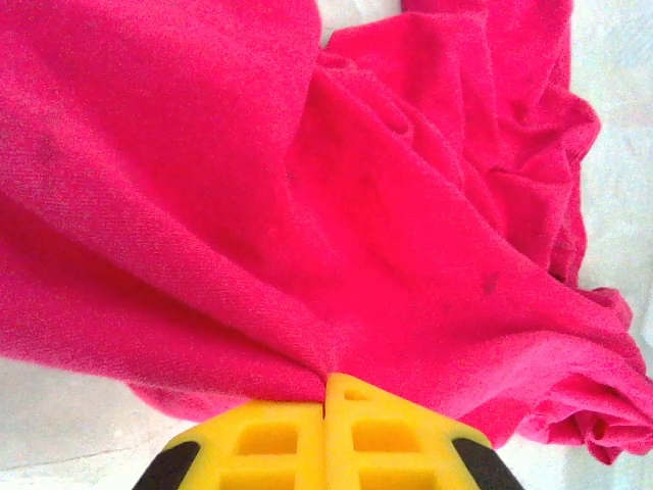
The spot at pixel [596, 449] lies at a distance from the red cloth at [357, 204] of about 335 millimetres.
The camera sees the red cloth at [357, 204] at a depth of 187 millimetres.
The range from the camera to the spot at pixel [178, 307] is 93 millimetres.
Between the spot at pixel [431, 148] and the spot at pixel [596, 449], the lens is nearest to the spot at pixel [431, 148].
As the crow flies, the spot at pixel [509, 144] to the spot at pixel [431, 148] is 116 millimetres.
